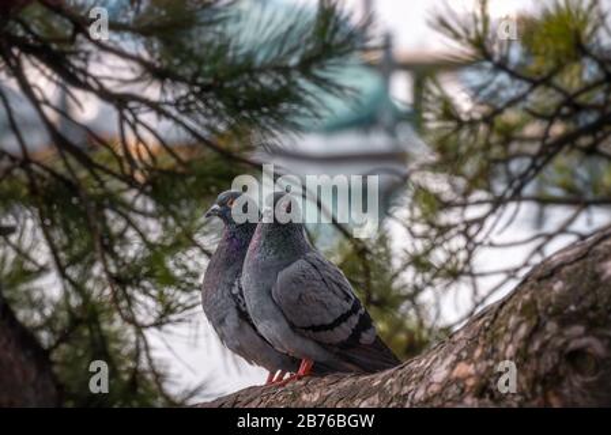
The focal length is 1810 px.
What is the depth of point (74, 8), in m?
2.982
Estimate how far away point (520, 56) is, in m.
3.286
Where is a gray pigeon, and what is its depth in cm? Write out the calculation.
Position in the image: (233, 298)
Edges: (217, 199), (267, 382)
Size in pixels = √((267 - 217)² + (382 - 199)²) = 190 px
Actual size ≈ 26.0 cm
Depth = focal length × actual size / size in pixels = 1810 × 26.0 / 190 = 247.7 cm
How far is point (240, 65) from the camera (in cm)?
303.2
